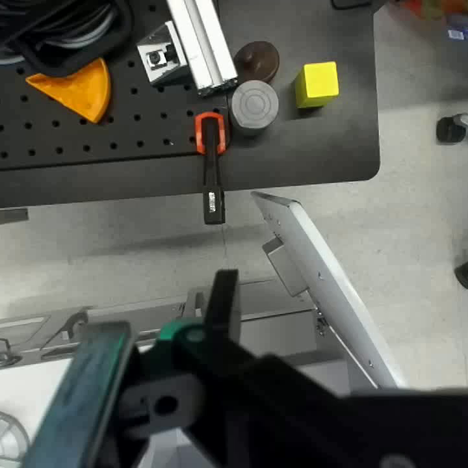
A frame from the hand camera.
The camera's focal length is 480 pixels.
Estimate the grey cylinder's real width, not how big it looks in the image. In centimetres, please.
about 4.3 centimetres

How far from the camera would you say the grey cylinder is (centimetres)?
about 43.3 centimetres

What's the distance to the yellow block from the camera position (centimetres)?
about 43.9 centimetres

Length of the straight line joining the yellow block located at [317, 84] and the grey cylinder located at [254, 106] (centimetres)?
about 6.2 centimetres

